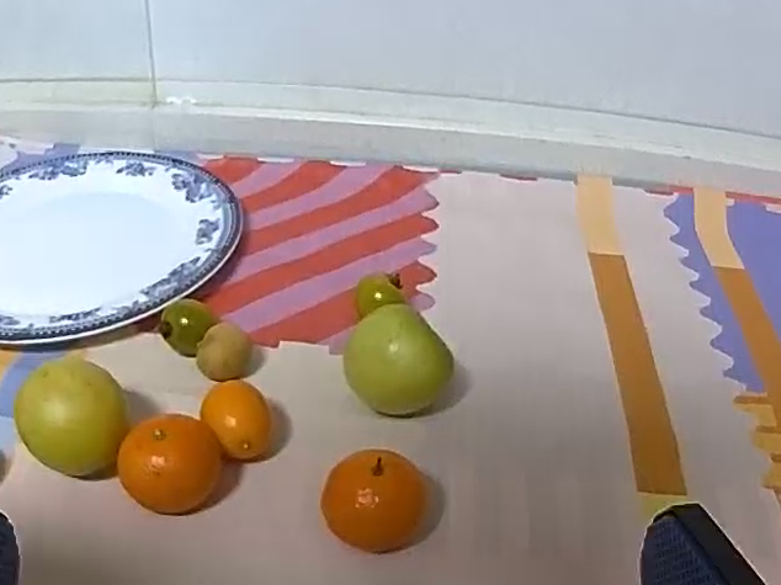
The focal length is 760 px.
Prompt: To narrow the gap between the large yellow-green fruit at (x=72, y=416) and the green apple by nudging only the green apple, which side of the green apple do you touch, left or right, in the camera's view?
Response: right

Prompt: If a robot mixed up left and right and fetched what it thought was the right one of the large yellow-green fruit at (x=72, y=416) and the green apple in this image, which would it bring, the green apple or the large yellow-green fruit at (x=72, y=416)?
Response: the large yellow-green fruit

